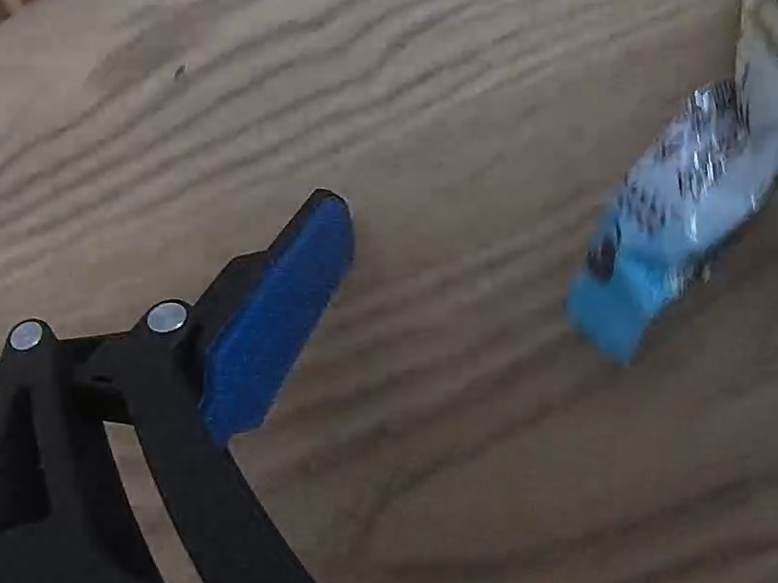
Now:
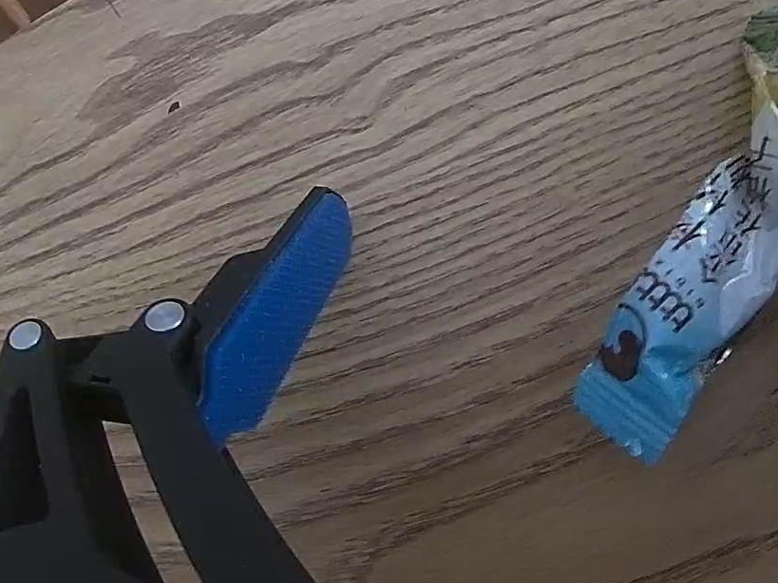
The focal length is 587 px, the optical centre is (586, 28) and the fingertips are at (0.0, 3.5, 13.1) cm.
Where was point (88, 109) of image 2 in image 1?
[92, 80]
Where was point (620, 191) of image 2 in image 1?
[616, 134]
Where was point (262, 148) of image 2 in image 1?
[266, 107]
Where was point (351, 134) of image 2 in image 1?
[355, 90]
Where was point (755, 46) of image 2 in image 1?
out of view
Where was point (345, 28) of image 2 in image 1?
out of view
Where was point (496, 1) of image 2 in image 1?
out of view
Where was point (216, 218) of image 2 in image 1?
[222, 177]
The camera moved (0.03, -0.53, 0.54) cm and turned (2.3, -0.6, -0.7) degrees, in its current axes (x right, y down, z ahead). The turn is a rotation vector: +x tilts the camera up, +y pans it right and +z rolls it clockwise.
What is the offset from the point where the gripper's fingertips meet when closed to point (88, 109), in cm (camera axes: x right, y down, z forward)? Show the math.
In image 1: (92, 80)
Lens distortion: too large to triangulate
Depth: about 12.7 cm
Right of the camera: about -15.0 cm
Down from the camera: about 2.5 cm
From the fingertips = (right, down, depth) - fingertips = (-15.0, 2.5, 12.7) - (0.0, 3.5, 13.1) = (-15.0, -1.0, -0.4) cm
Would the fingertips close on that exact spot? no
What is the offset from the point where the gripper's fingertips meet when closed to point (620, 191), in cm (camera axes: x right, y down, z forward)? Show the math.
In image 1: (616, 134)
Lens distortion: too large to triangulate
Depth: about 11.8 cm
Right of the camera = (x - centre x) * depth / focal length = (620 - 586) * 11.8 / 587 = 0.7 cm
Down from the camera = (y - centre y) * depth / focal length = (191 - 28) * 11.8 / 587 = 3.3 cm
From the fingertips = (right, down, depth) - fingertips = (0.7, 3.3, 11.8) - (0.0, 3.5, 13.1) = (0.7, -0.2, -1.3) cm
Would the fingertips close on that exact spot? yes
